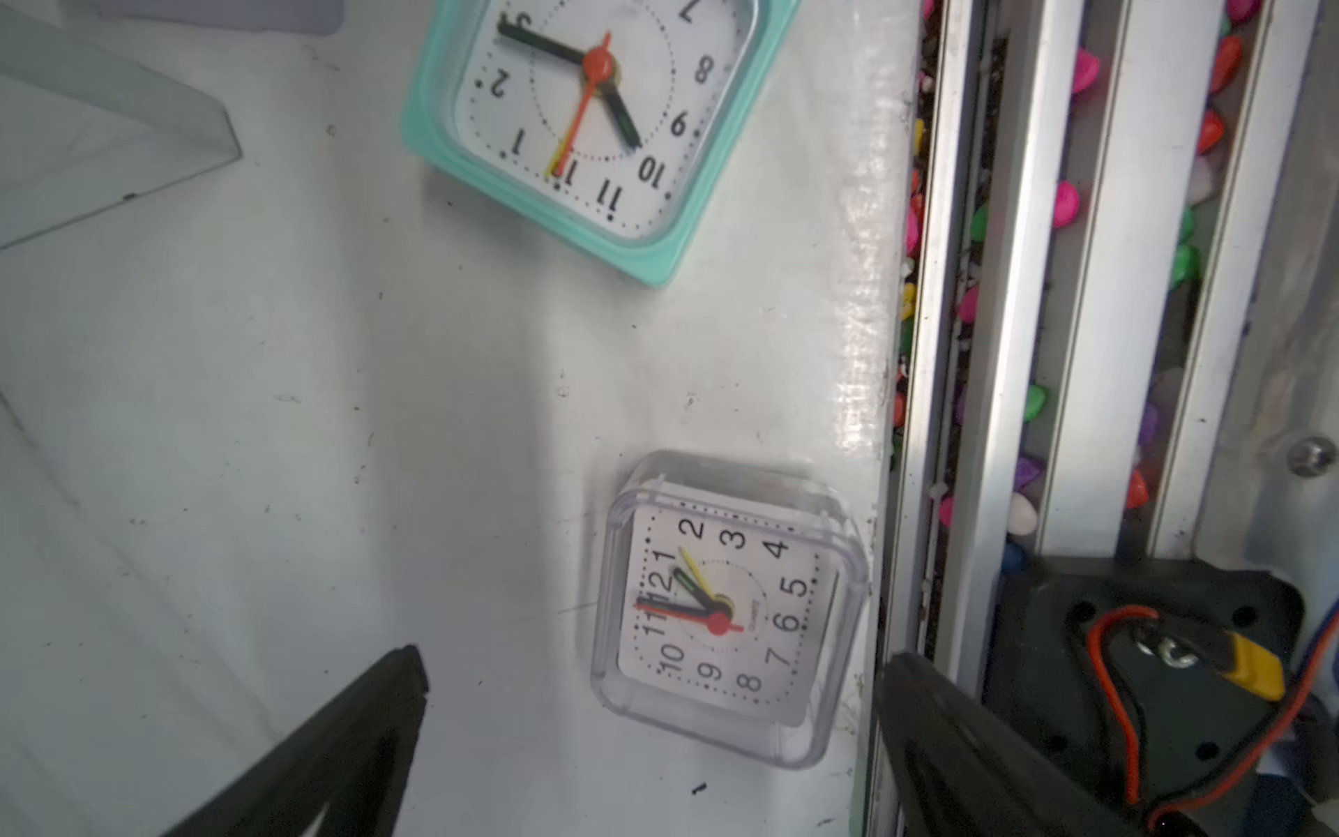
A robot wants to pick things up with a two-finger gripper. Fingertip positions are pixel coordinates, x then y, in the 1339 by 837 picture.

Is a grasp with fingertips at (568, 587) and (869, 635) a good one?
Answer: Yes

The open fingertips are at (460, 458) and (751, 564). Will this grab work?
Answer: No

